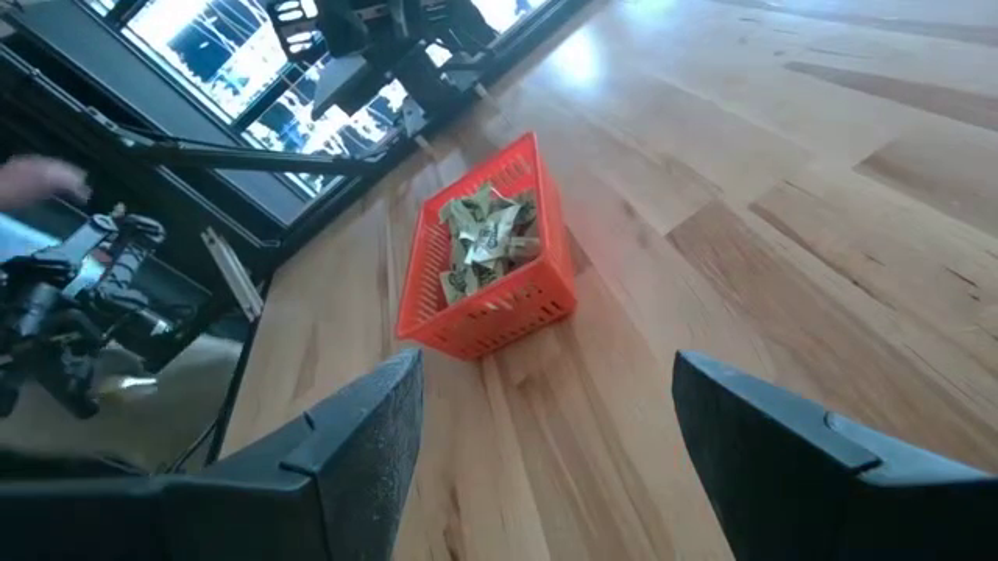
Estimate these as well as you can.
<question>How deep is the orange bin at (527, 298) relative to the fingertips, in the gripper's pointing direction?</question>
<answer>Roughly 17.6 cm ahead of the tips.</answer>
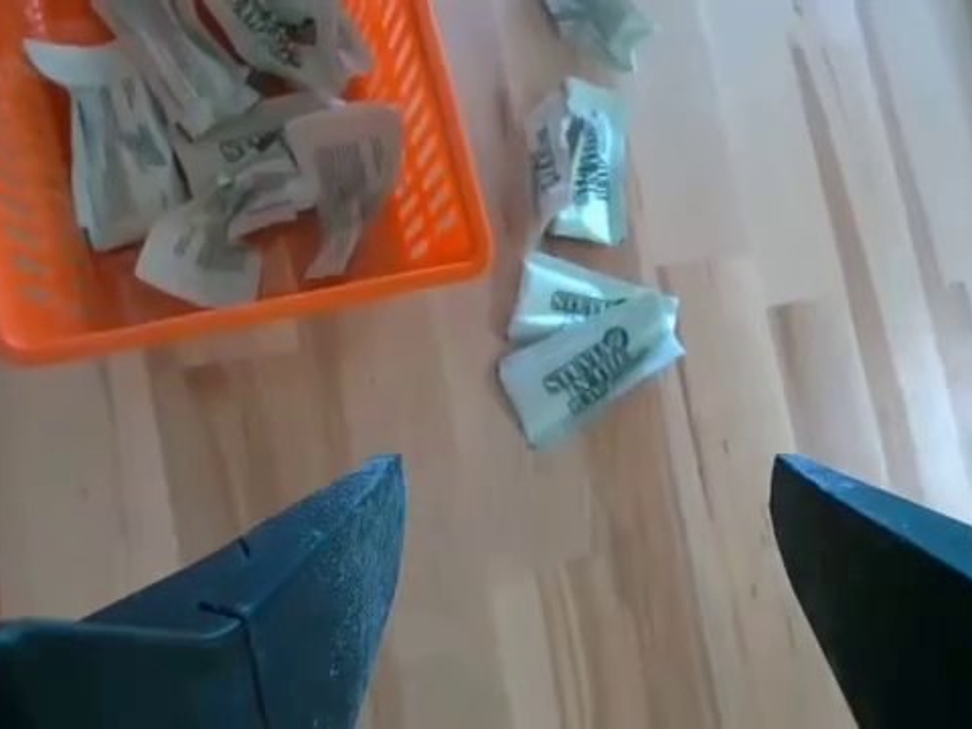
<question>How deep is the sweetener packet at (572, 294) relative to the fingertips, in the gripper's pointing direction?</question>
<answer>Roughly 13.3 cm ahead of the tips.</answer>
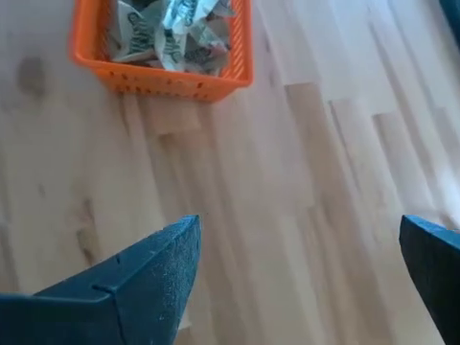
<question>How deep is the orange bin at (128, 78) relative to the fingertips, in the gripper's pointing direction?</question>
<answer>Roughly 12.0 cm ahead of the tips.</answer>
